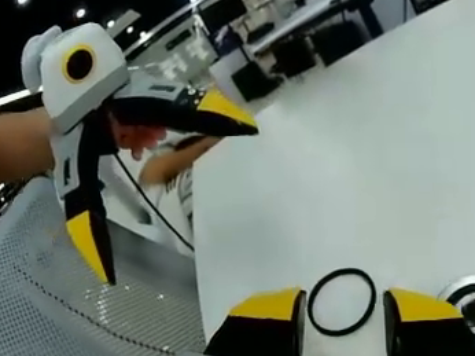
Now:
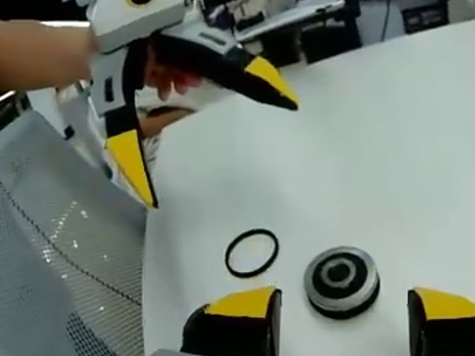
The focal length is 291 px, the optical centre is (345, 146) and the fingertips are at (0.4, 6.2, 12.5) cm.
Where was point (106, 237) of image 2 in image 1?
[158, 305]
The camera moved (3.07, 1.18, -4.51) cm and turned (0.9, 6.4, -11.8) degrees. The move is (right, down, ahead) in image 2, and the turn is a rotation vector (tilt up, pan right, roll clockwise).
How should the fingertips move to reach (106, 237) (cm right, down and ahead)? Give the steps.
Same point in image 1: (158, 305)
Lens distortion: too large to triangulate
Depth: about 21.0 cm
Right of the camera: about -24.2 cm
Down from the camera: about 9.2 cm
Offset = (right, down, depth) - fingertips = (-24.2, 9.2, 21.0) - (0.4, 6.2, 12.5) = (-24.6, 3.0, 8.5) cm
Between the fingers? no
